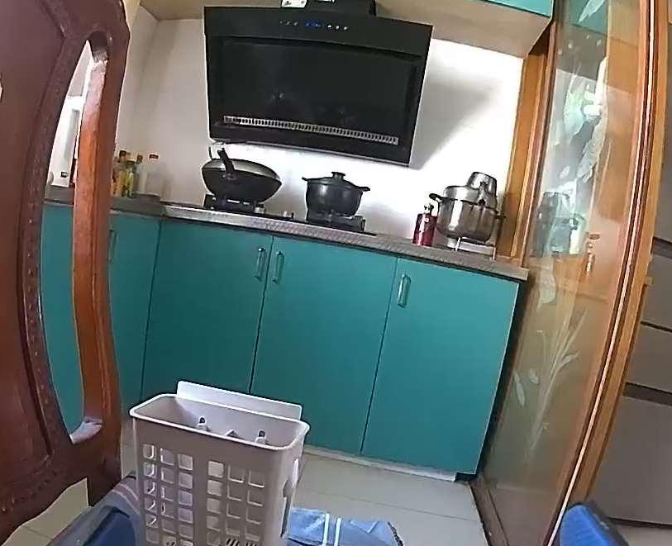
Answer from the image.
> In this image, which is closer: the spot at [516, 50] or the spot at [273, 384]? Tell me briefly.
Going with the spot at [273, 384].
> Distance of the spot at [395, 294] from the lens? Tell me briefly.
1.73 m or so.
> Now determine: the spot at [522, 453] or the spot at [459, 290], which is farther from the camera? Tell me briefly.
The farther one is the spot at [459, 290].
> Of the spot at [50, 268] and the spot at [163, 217], which sits deeper in the scene? Tell me briefly.
The spot at [163, 217].
